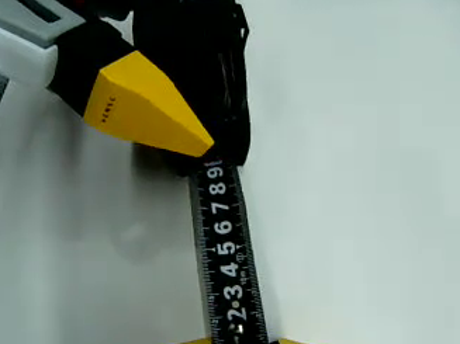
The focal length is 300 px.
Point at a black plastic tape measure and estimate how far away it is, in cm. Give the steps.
Pixel: (228, 273)
Edges: (200, 267), (254, 260)
Span in pixels = √((254 - 200)² + (267 - 260)²) = 54 px
Physical span ≈ 2.3 cm
Depth = focal length × physical span / span in pixels = 300 × 2.3 / 54 = 12.8 cm
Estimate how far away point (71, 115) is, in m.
0.18
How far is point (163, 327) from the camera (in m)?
0.13
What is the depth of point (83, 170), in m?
0.16
